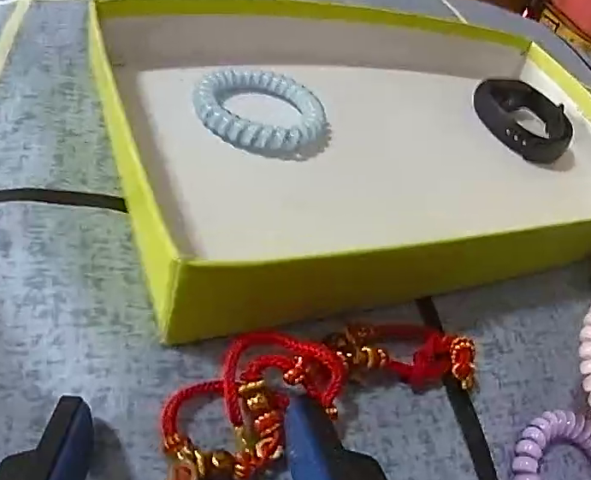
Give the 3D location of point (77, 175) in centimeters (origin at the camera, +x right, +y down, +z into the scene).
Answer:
(-7.2, -2.2, 16.4)

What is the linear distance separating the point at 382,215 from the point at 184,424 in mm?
105

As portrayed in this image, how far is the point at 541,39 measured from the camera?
1.405 ft

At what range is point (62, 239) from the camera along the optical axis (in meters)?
0.145

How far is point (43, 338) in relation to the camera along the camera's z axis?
124 millimetres

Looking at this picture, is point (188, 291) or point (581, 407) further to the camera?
point (581, 407)

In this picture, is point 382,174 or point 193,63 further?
point 193,63

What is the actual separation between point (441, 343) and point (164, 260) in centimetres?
8.5

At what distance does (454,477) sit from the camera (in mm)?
131

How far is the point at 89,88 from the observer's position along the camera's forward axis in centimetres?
20.1

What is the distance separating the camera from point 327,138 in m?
0.214

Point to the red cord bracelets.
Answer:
[280,395]

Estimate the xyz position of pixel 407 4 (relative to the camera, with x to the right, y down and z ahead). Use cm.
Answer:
(9.1, -17.6, 36.6)

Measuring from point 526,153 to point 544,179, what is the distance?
0.052 feet

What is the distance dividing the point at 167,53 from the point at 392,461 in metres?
0.190

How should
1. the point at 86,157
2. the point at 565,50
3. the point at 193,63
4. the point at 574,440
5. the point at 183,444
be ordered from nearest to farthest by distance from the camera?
the point at 183,444
the point at 574,440
the point at 86,157
the point at 193,63
the point at 565,50

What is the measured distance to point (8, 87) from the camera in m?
0.188

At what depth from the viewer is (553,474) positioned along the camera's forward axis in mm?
140
